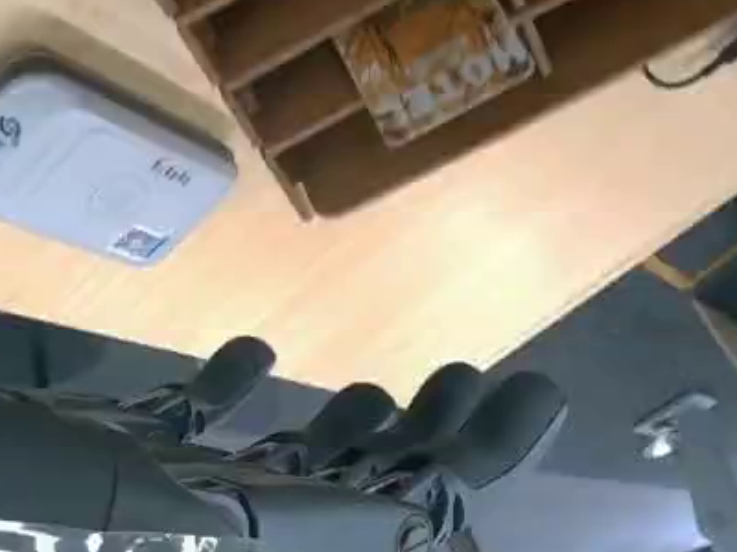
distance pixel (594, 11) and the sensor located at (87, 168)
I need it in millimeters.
236
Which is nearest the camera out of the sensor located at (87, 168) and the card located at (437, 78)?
card
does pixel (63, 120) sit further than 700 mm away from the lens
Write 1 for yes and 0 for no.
0
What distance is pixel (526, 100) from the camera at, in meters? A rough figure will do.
0.32
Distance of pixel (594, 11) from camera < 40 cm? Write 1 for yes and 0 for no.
1
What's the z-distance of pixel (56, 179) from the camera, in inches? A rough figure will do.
15
